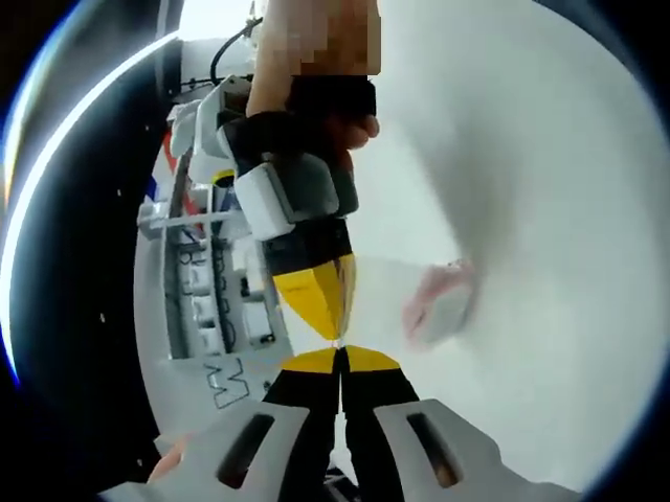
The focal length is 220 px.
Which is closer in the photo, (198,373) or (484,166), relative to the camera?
(484,166)

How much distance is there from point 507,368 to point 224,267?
9.809 feet

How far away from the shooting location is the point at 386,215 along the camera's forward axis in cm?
25.2

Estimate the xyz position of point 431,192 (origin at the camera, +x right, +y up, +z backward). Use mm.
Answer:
(85, 53, -187)

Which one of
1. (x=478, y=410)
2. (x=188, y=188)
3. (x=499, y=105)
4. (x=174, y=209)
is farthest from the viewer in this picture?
(x=188, y=188)

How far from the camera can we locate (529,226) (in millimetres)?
109

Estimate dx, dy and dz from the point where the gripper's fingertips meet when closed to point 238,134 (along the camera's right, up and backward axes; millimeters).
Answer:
(-48, 109, 33)

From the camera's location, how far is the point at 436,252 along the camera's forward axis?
0.193 metres

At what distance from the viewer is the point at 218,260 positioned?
2.590m

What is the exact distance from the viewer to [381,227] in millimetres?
264

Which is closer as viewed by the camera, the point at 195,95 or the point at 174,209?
the point at 195,95

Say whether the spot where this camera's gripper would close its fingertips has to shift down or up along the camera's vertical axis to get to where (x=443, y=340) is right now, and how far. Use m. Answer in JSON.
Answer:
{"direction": "down", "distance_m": 0.039}

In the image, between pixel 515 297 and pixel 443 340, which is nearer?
pixel 515 297

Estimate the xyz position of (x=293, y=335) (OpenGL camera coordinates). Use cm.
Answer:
(-19.7, -36.4, -89.4)

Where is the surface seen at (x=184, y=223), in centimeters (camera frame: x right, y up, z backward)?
(-171.2, 30.4, -201.0)

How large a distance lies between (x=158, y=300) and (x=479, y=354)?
3.182 meters

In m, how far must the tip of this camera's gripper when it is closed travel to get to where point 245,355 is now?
2.024

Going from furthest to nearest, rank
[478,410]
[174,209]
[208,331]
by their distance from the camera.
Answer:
[174,209] → [208,331] → [478,410]

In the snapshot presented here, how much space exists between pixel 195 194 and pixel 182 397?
2.618 metres

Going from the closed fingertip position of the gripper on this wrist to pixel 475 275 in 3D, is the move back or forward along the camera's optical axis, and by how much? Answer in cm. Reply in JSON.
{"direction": "forward", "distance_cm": 3.1}

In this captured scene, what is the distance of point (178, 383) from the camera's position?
1764mm

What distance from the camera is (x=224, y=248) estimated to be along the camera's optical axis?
270.8 centimetres

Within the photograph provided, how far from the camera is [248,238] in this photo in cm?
239.6

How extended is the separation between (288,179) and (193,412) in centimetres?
301.1

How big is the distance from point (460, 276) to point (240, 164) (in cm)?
17.7

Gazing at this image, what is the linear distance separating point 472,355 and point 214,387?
2.837m

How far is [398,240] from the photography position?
23.9 centimetres
